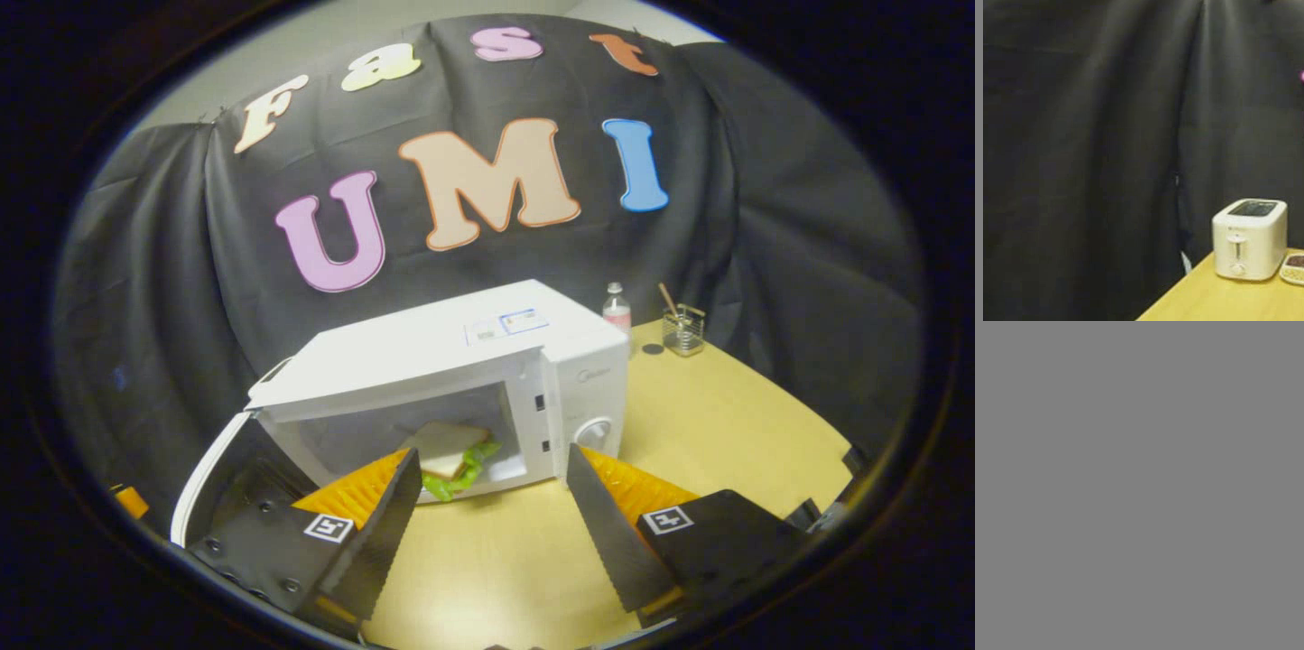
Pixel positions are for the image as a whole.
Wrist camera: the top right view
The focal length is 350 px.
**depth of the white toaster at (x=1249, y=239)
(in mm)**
Roughly 594mm

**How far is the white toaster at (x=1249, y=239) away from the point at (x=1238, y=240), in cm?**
Roughly 2.1cm

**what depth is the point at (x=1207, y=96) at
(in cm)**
Roughly 84.8cm

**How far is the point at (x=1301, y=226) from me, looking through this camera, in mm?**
Roughly 741mm

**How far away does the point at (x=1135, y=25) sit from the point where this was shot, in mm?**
Roughly 766mm

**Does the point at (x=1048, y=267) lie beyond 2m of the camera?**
No

